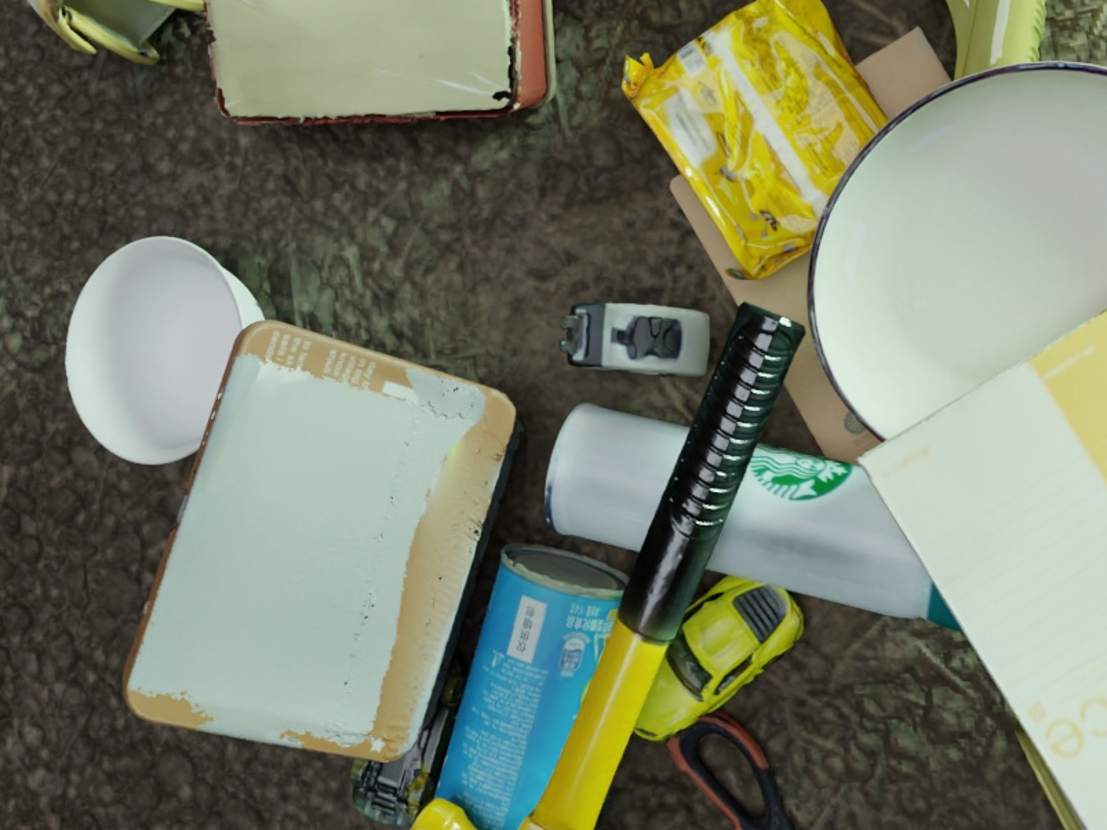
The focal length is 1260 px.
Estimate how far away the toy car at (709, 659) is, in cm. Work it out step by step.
Opposite edges: (633, 732), (793, 596)
True span across the line of sight ~ 10.3 cm
Apparent span = sqrt((793 - 633)**2 + (732 - 596)**2) = 210 px
Distance from the camera = focal length * true span / apparent span = 1260 * 10.3 / 210 = 61.8 cm
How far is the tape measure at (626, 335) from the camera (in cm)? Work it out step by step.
Opposite edges: (562, 330), (710, 341)
True span across the line of sight ~ 7.3 cm
Apparent span = sqrt((710 - 562)**2 + (341 - 330)**2) = 148 px
Distance from the camera = focal length * true span / apparent span = 1260 * 7.3 / 148 = 62.1 cm
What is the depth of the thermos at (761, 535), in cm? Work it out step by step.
Opposite edges: (543, 498), (940, 595)
True span across the line of sight ~ 19.2 cm
Apparent span = sqrt((940 - 543)**2 + (595 - 498)**2) = 409 px
Distance from the camera = focal length * true span / apparent span = 1260 * 19.2 / 409 = 59.1 cm
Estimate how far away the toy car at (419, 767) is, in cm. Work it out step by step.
Opposite edges: (351, 794), (464, 681)
True span across the line of sight ~ 8.4 cm
Apparent span = sqrt((464 - 351)**2 + (794 - 681)**2) = 160 px
Distance from the camera = focal length * true span / apparent span = 1260 * 8.4 / 160 = 66.2 cm
